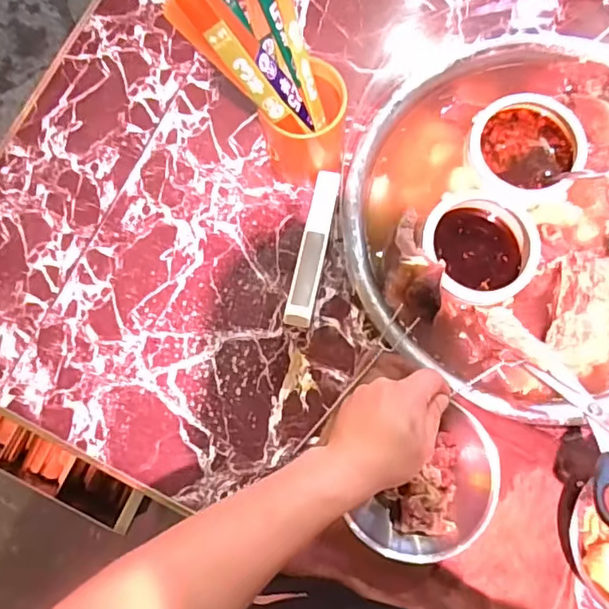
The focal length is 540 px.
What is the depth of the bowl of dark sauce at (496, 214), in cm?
60.8
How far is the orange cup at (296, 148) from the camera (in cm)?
56.9
